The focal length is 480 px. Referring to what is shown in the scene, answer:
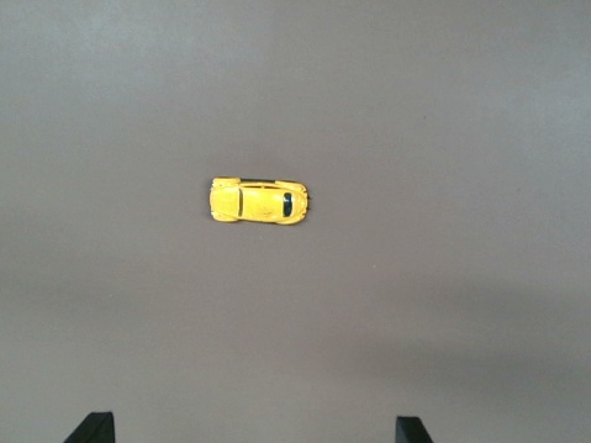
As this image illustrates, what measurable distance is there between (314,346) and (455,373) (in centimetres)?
17.1

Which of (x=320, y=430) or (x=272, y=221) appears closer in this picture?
(x=272, y=221)

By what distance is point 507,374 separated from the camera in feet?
1.812

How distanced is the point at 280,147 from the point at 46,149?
0.269m

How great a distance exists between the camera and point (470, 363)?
1.815ft

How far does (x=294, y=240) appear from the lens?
546 millimetres

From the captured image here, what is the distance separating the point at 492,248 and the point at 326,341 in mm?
217

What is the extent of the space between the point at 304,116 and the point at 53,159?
290 millimetres

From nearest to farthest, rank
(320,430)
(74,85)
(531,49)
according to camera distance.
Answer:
(531,49)
(74,85)
(320,430)

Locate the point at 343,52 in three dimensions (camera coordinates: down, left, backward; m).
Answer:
(-0.176, -0.050, -0.510)

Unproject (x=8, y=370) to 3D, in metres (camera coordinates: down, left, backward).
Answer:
(0.192, 0.371, -0.595)

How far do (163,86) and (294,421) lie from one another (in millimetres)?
424

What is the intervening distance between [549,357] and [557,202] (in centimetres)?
18.0

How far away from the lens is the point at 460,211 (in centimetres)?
52.8

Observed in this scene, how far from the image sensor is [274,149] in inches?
20.92

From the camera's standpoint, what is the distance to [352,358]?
22.15 inches

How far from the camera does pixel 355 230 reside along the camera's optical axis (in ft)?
1.769

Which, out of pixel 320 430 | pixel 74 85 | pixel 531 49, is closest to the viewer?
pixel 531 49

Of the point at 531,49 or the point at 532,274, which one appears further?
the point at 532,274

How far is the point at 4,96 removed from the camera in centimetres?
53.9

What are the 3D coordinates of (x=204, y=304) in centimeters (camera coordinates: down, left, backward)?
(9.9, 10.9, -56.5)

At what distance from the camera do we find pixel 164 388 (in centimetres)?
58.5

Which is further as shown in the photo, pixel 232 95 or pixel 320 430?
pixel 320 430
